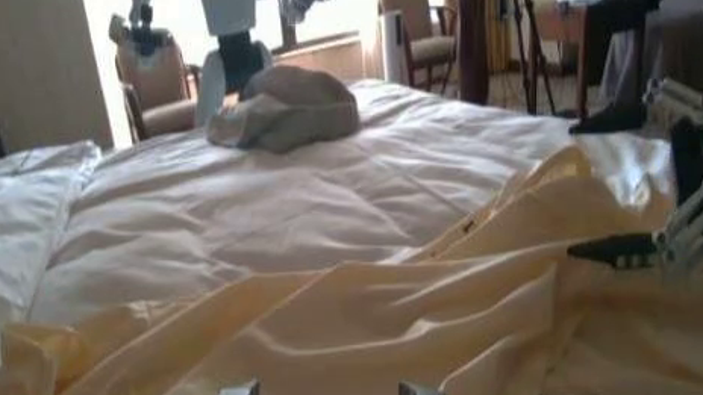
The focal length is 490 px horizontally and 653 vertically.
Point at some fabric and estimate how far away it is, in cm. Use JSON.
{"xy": [291, 108], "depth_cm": 127.6}
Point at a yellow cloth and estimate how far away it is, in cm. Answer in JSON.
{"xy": [497, 320], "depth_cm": 45.2}
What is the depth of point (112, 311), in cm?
57.8
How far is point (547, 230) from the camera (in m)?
0.533
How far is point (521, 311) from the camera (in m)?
0.456
